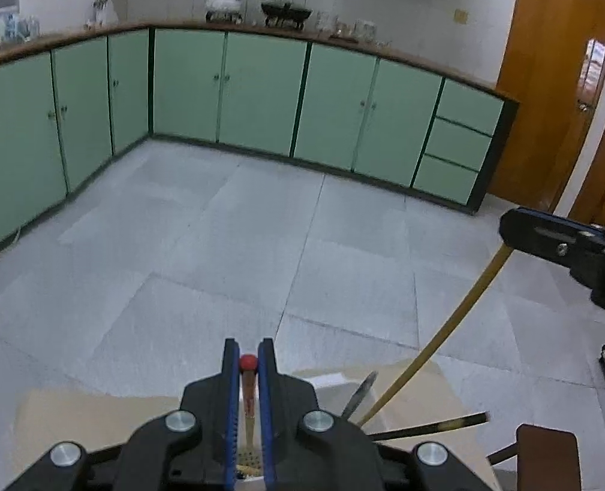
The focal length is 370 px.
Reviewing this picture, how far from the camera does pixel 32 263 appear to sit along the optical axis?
115.2 cm

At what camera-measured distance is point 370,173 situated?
2148mm

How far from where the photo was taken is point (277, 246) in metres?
1.531

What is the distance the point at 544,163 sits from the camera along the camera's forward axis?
2359 mm

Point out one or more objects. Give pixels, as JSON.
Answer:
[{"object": "red-tipped utensil handle", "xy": [247, 397]}]

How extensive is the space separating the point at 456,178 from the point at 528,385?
128.0cm

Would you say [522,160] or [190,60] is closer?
[190,60]

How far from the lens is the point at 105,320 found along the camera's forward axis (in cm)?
104.5

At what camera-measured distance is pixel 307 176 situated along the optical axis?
6.941ft

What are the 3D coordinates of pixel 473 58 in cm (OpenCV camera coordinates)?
(119.9, -125.6, 207.5)

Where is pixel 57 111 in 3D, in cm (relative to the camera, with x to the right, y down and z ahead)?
(-102.2, -59.9, 125.5)

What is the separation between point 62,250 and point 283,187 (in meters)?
1.157

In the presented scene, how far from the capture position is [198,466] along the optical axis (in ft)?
0.216

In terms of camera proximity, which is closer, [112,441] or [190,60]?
[112,441]

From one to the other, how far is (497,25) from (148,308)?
2.620 m

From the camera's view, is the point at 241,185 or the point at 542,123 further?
the point at 542,123

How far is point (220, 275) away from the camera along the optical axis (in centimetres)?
132.9

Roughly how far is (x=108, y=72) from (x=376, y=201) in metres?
1.598
